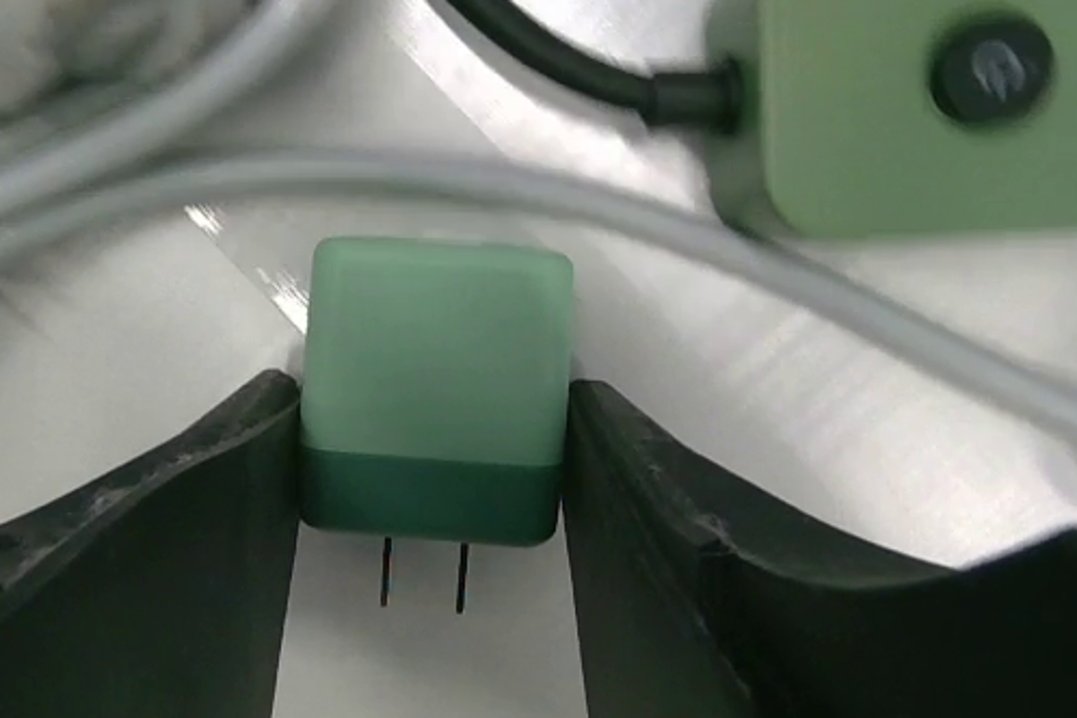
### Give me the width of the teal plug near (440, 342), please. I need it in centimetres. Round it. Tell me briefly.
The span of the teal plug near (440, 342) from edge to edge is 4 cm.

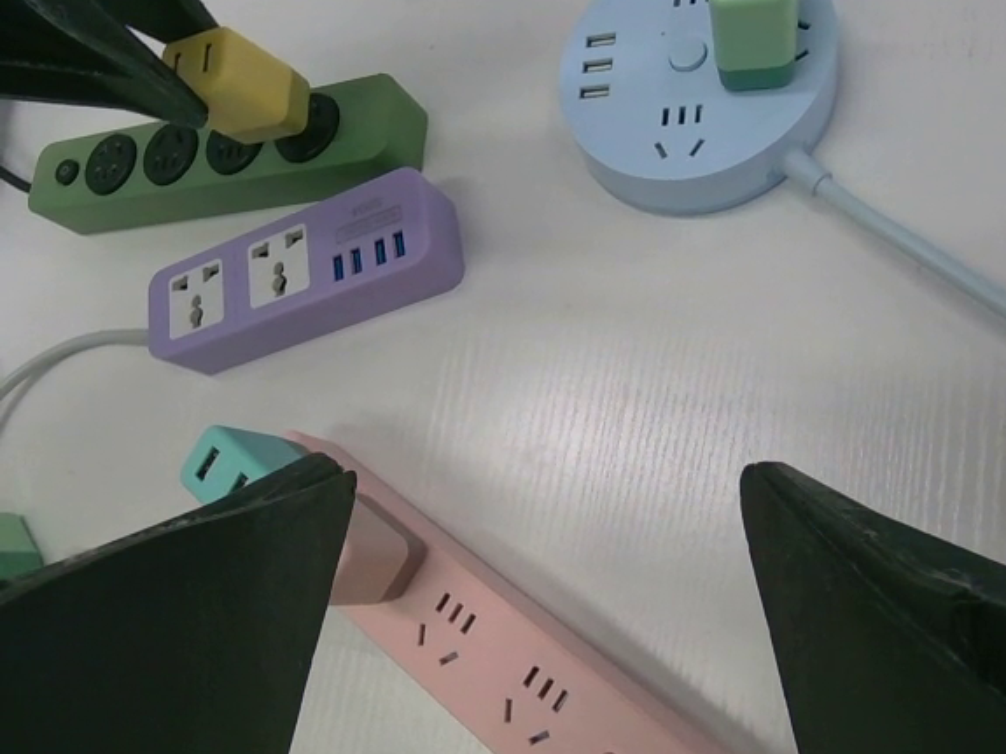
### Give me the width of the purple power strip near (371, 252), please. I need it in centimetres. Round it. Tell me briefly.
The span of the purple power strip near (371, 252) from edge to edge is 6 cm.

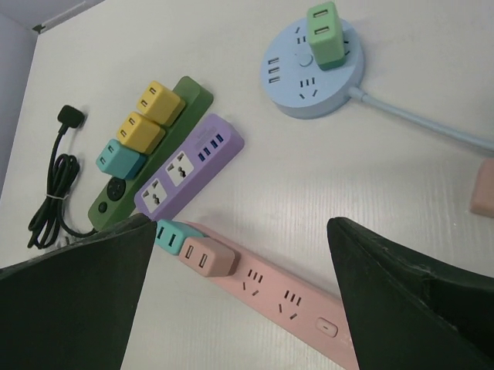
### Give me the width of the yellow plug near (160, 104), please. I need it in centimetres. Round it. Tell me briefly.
The span of the yellow plug near (160, 104) from edge to edge is 5 cm.

